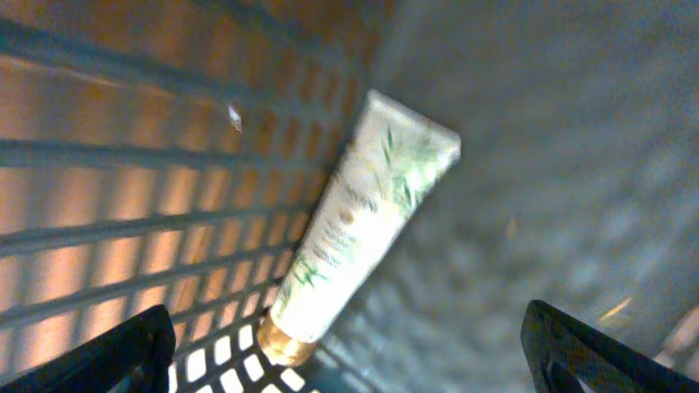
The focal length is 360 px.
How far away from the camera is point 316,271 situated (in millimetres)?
265

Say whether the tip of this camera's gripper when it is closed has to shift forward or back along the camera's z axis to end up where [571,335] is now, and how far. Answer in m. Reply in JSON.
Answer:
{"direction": "back", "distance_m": 0.020}

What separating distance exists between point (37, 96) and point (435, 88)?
0.21 metres

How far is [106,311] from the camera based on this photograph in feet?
0.57

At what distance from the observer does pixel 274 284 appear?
28.9 centimetres

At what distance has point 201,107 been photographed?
6.48 inches

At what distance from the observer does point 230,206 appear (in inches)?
8.23

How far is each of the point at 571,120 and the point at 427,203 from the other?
0.10m

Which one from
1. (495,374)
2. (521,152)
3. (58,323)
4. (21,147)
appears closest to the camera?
(21,147)

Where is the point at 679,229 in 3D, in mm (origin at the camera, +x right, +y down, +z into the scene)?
(193, 19, 206)

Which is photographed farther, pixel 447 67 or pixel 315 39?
pixel 447 67

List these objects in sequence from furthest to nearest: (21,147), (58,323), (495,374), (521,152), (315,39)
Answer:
(495,374), (521,152), (315,39), (58,323), (21,147)

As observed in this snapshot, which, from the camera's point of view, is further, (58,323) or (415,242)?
(415,242)

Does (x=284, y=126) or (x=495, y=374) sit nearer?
(x=284, y=126)

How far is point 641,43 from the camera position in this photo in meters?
0.20

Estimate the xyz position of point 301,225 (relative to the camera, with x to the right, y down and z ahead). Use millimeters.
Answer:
(-39, 22, 281)

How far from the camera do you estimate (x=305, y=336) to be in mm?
277

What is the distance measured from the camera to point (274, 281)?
0.944ft

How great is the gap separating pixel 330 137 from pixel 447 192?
0.09m

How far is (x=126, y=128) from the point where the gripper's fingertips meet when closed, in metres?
0.12

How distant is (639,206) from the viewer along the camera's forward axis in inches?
8.21

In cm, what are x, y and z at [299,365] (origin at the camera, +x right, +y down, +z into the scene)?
(-4.4, 14.3, 30.1)

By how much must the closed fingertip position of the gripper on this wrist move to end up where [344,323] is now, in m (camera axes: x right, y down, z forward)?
(-0.005, 0.074, 0.208)

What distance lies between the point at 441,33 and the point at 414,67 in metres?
0.03

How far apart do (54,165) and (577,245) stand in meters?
0.27

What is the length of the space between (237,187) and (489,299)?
0.19 m

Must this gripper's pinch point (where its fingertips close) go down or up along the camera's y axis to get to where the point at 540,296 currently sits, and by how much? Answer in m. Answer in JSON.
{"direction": "down", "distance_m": 0.033}
